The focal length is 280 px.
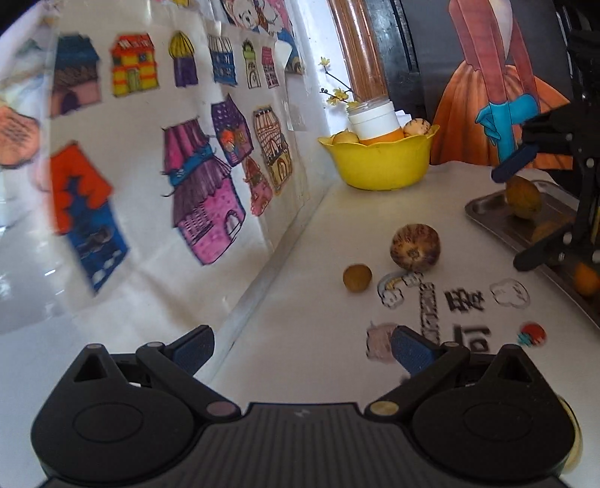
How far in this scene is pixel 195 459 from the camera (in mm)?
41

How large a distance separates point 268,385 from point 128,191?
0.163 m

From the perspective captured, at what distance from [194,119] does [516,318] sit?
306mm

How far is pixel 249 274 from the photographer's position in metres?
0.244

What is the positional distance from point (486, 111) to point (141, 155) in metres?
0.870

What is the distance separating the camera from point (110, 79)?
0.107 metres

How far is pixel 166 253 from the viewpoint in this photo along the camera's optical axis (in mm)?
169

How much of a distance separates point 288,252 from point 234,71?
220mm

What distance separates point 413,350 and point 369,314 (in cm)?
12.4

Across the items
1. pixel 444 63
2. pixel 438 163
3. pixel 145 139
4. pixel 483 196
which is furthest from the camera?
pixel 438 163

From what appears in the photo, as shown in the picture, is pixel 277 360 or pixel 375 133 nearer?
pixel 277 360

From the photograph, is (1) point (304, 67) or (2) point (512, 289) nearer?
(2) point (512, 289)

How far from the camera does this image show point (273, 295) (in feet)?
0.921

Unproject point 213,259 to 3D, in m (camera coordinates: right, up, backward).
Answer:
(-0.069, 0.000, -0.209)

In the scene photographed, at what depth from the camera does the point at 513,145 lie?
62.5 cm

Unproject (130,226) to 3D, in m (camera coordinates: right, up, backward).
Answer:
(-0.103, 0.020, -0.143)

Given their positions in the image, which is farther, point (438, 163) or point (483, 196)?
point (438, 163)

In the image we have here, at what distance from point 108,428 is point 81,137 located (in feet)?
0.456

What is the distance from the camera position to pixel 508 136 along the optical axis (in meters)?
0.615

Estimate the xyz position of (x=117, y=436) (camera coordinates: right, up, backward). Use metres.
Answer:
(-0.040, -0.038, -0.041)

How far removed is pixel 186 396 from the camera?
0.204 feet

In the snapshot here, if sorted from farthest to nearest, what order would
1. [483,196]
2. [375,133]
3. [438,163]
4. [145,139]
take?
[438,163], [375,133], [483,196], [145,139]

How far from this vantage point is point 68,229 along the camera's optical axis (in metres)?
0.104
